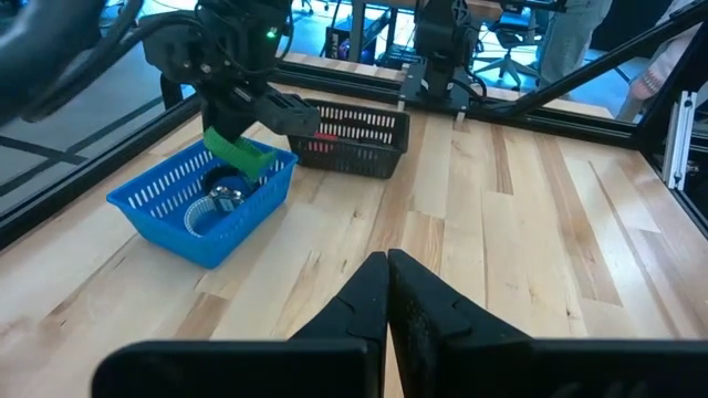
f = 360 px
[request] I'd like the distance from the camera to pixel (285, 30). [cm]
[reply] 30.8 centimeters
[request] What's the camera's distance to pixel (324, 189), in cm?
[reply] 44.5 centimeters
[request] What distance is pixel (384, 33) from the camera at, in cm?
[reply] 298.7 centimeters
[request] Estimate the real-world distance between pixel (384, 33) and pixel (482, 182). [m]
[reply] 2.860 meters
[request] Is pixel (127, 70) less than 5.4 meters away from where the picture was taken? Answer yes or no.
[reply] yes
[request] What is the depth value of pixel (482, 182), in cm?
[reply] 48.8 centimeters
